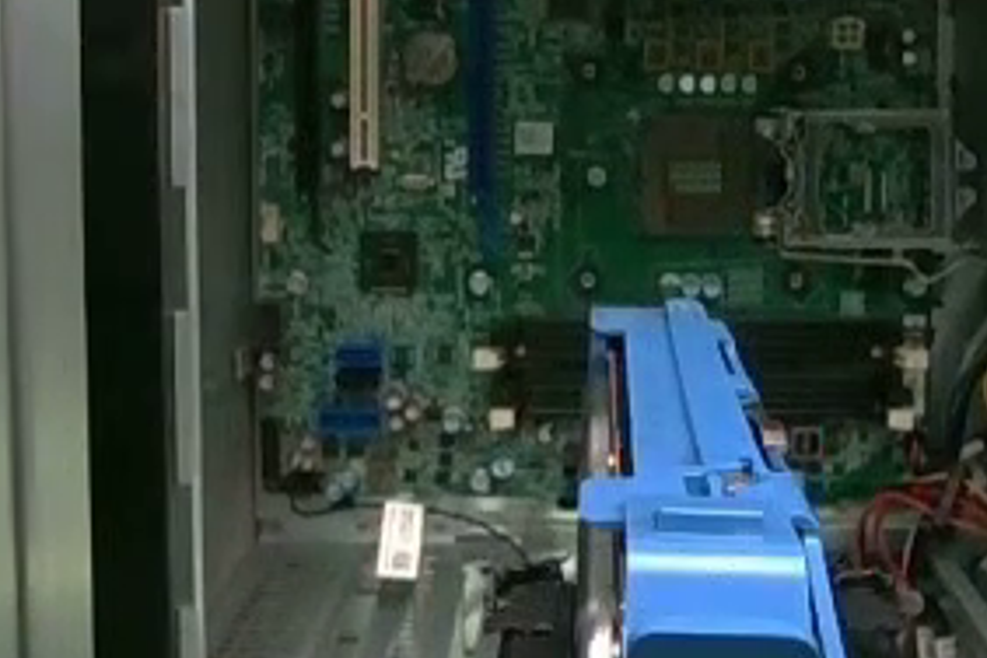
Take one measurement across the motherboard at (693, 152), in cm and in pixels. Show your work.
Actual size ≈ 24.7 cm
Opposite edges: (260, 152), (960, 152)
Size in the image = 960 − 260 = 700 px
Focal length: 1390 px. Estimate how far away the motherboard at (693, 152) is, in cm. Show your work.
Distance from the camera = focal length × actual size / size in the image = 1390 × 24.7 / 700 = 49.0 cm
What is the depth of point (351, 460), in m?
0.501
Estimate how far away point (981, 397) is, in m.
0.509
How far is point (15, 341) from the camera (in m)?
0.518
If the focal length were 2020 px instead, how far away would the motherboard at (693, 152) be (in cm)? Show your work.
Distance from the camera = focal length × actual size / size in the image = 2020 × 24.7 / 700 = 71.3 cm
